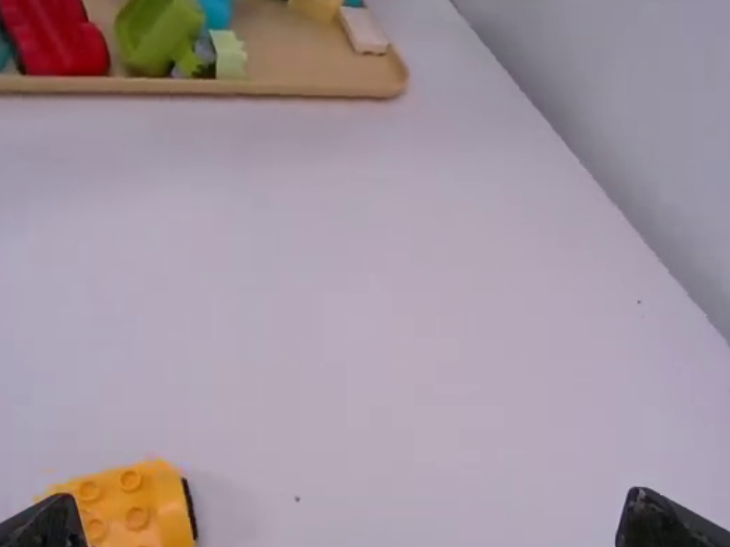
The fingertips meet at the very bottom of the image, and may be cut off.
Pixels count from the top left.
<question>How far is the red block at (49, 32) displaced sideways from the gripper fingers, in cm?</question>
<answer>21.5 left</answer>
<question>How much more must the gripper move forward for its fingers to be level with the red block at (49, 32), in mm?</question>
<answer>366</answer>
